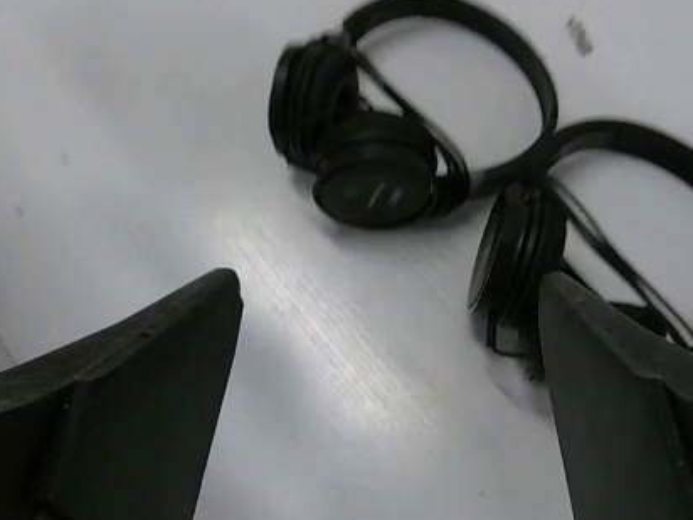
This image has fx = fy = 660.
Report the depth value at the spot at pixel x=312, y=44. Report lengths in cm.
36.1
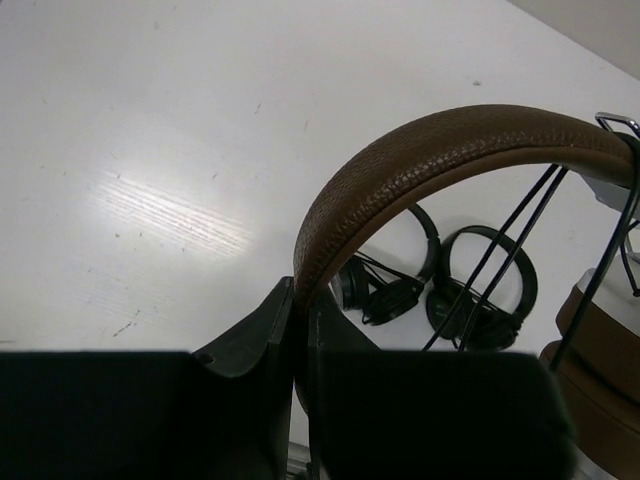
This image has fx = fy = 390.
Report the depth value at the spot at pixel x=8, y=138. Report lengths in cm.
43.0
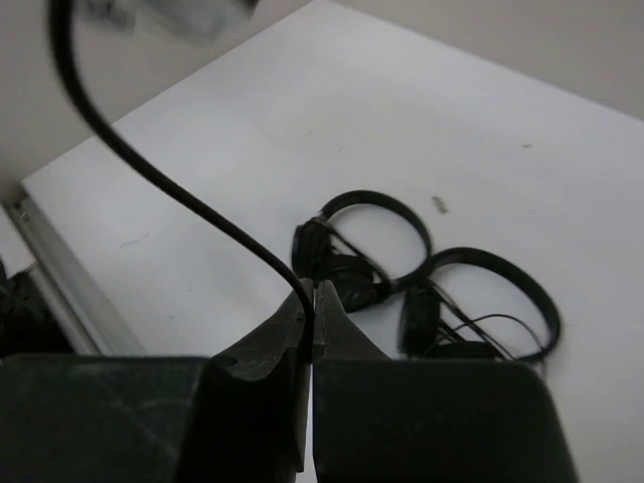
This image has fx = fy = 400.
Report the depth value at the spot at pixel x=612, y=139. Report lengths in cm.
55.2
